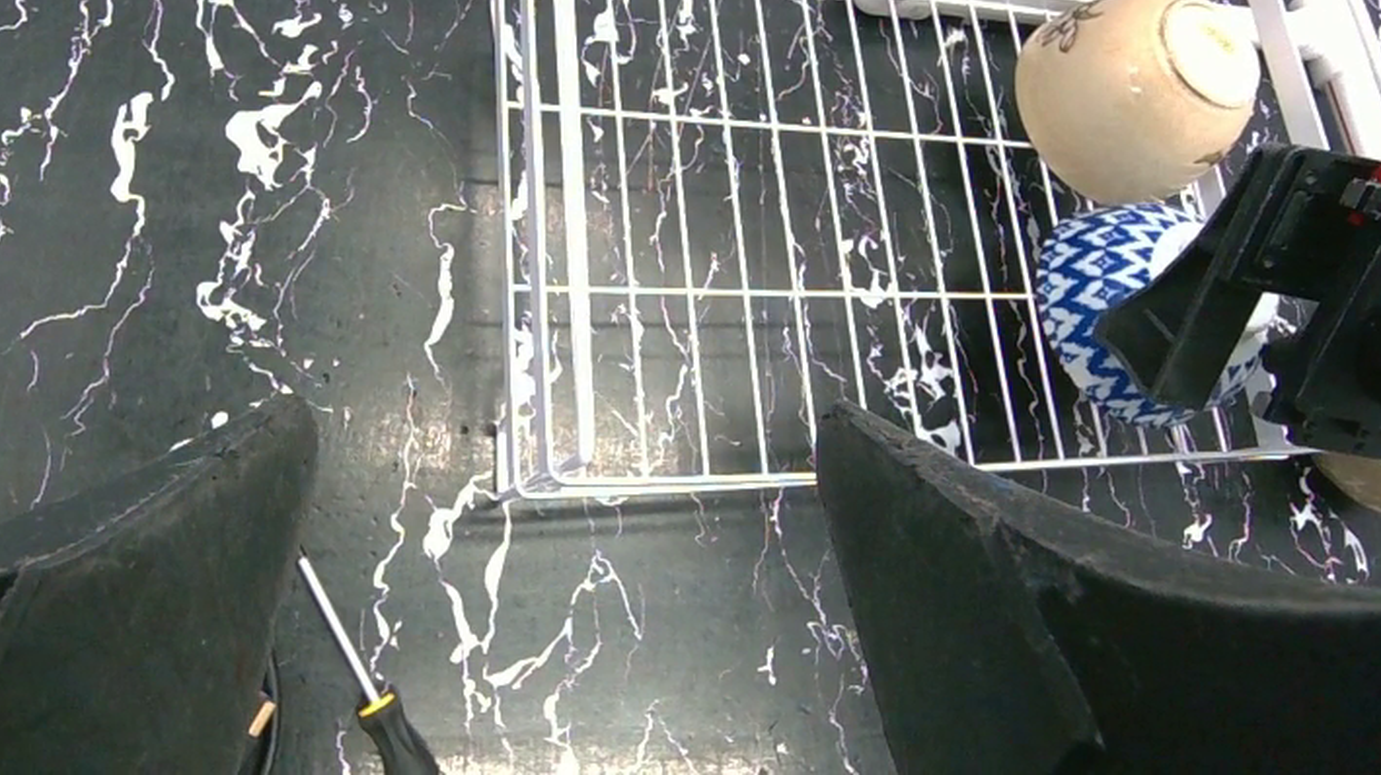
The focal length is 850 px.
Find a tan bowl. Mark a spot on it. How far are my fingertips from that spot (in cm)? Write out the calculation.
Where the fingertips would meet: pixel (563, 416), depth ≈ 14.9 cm
Tan bowl: pixel (1140, 73), depth ≈ 40.0 cm
Ahead = object depth - fingertip depth = 40.0 - 14.9 = 25.1 cm
Right of the fingertips ≈ 27.3 cm
Down from the fingertips ≈ -13.5 cm
Total distance = √(ahead² + right² + down²) = √(25.1² + 27.3² + (-13.5)²) = 39.5 cm
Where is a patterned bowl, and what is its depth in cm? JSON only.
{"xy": [1111, 248], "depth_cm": 40.4}
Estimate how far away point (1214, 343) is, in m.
0.31
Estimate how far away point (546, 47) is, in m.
0.43
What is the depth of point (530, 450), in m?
0.38
